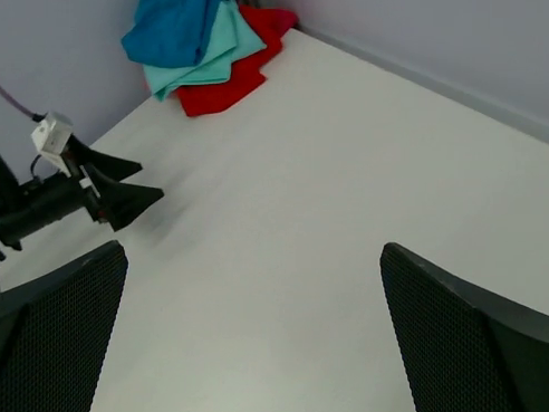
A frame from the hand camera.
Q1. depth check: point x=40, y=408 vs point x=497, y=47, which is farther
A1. It would be point x=497, y=47.

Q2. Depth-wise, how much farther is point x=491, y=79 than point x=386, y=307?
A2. Close to 0.080 metres.

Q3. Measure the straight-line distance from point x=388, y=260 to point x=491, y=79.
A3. My estimate is 0.500 metres.

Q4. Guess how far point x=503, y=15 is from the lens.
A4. Around 0.469 metres.

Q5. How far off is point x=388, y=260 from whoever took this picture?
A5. Its depth is about 0.149 metres.

